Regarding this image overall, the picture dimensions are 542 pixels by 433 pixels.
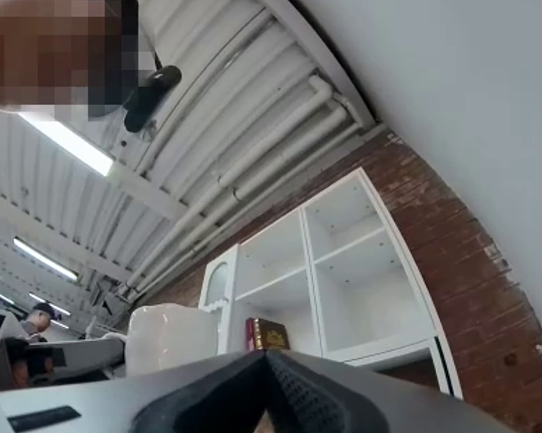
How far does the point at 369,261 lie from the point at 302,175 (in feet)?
3.414

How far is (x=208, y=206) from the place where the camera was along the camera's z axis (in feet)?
6.190

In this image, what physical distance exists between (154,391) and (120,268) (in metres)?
3.878

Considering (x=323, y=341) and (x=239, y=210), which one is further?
(x=239, y=210)

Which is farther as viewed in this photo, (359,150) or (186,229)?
(186,229)

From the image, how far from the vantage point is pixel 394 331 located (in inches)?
22.47

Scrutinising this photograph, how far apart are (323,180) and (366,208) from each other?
0.607m

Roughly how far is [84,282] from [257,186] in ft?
14.005

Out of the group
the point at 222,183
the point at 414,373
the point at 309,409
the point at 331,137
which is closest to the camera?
the point at 309,409

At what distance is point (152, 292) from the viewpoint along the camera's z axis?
2.925 metres

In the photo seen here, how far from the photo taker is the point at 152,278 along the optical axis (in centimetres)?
247.6

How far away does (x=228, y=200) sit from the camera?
1.686 metres

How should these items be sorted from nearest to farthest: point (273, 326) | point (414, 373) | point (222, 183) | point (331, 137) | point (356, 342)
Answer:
point (414, 373)
point (356, 342)
point (273, 326)
point (331, 137)
point (222, 183)

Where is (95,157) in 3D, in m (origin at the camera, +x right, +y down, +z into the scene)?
(-1.363, -0.508, 1.364)

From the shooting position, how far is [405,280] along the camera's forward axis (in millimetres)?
647

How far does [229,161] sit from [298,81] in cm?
86.3

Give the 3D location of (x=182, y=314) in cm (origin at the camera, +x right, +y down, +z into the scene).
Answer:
(-8.6, 9.3, 17.9)

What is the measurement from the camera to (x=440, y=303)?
1.881 feet

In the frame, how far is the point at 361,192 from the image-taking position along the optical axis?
84.8 centimetres

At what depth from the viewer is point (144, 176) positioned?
1.943 meters

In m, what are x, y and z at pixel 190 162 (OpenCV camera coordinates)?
(-0.734, -0.508, 1.872)

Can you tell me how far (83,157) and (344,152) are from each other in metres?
2.019

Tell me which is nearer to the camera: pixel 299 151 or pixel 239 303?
pixel 239 303
